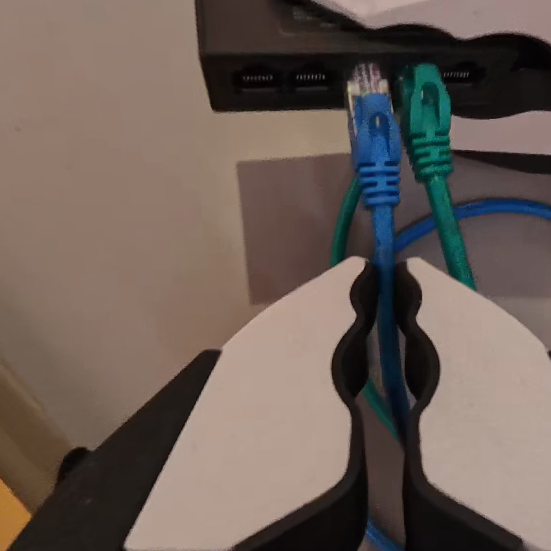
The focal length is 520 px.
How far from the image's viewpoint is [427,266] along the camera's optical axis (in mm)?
114

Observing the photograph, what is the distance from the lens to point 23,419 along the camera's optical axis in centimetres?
22.7

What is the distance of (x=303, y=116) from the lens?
24.3 centimetres

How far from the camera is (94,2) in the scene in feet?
0.85

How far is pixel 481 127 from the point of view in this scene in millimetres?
162

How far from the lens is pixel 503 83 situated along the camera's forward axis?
0.16 m

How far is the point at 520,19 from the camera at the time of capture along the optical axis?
0.406 feet

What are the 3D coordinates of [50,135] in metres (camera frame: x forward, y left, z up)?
(0.250, 0.087, 0.057)

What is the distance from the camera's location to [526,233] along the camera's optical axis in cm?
22.4

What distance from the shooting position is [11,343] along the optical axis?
0.23 m
